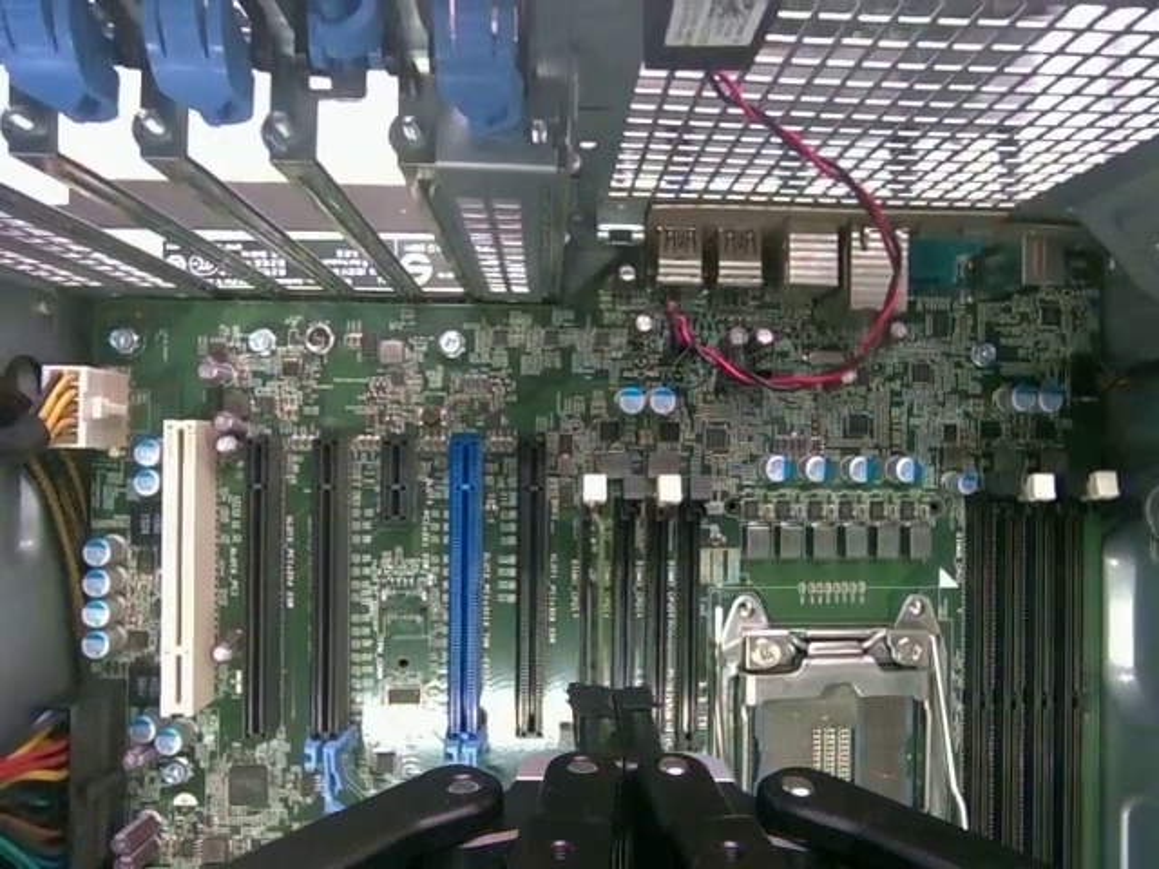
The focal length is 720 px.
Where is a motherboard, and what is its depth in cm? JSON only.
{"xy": [457, 511], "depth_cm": 21.8}
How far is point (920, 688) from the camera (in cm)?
22.2
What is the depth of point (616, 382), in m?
0.227
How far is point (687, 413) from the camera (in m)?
0.228
